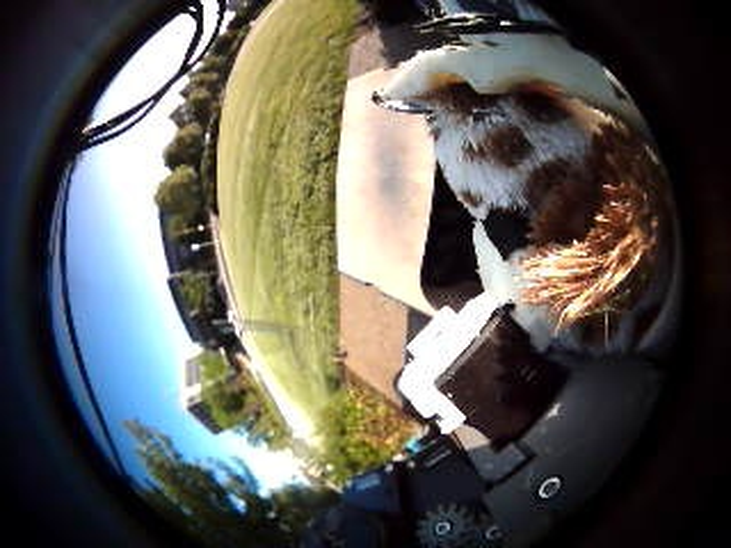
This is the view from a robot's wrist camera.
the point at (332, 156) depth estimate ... 111 centimetres
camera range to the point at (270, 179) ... 193 centimetres
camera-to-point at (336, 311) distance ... 165 centimetres
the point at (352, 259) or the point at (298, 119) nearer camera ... The point at (352, 259)
